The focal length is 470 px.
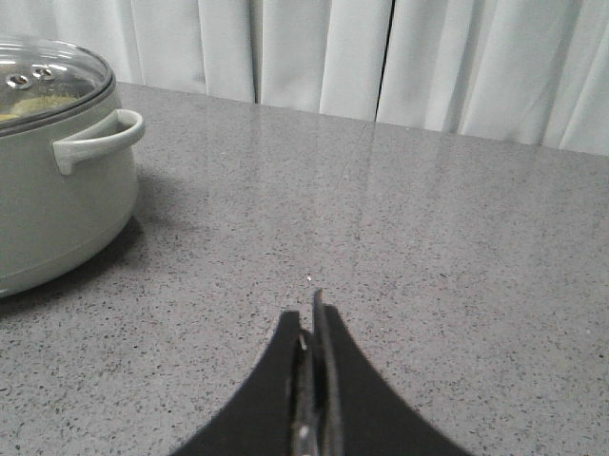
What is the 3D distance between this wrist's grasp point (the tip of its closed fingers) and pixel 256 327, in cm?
23.8

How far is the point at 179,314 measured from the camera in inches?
13.91

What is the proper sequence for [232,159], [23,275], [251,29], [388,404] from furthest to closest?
[251,29] > [232,159] > [23,275] > [388,404]

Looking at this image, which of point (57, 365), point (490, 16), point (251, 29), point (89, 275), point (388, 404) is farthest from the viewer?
point (251, 29)

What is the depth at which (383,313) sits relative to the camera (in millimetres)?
368

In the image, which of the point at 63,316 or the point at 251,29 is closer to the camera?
the point at 63,316

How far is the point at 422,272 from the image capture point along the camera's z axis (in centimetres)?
41.6

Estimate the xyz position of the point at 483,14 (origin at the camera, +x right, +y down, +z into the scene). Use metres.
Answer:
(0.244, -0.271, 0.633)

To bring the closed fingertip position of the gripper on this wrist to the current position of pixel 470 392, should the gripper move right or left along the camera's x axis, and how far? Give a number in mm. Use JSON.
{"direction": "right", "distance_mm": 108}

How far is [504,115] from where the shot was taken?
679 mm

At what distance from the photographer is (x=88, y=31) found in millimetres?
805

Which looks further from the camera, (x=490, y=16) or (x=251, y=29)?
(x=251, y=29)

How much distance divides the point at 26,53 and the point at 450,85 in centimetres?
53.1

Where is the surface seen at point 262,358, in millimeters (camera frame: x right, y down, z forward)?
(-7, 27, 89)

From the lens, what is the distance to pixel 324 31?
69.8cm

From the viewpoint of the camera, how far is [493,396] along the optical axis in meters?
0.309

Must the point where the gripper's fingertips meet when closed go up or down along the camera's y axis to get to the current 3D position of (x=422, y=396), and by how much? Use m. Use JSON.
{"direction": "down", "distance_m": 0.084}

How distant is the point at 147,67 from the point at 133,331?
59.3cm

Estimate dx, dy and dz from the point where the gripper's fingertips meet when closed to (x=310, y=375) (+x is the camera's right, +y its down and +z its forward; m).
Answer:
(-0.001, 0.001, -0.020)

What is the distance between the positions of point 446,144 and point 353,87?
0.543ft

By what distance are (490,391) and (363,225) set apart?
0.205 metres

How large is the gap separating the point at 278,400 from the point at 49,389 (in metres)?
0.277

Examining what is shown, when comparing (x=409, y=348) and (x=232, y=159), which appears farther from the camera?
(x=232, y=159)

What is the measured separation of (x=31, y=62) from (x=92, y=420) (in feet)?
1.117

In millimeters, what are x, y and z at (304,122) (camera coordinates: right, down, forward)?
(5, -145, 714)

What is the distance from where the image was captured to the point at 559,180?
1.950 ft

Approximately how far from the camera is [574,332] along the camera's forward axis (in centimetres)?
36.4
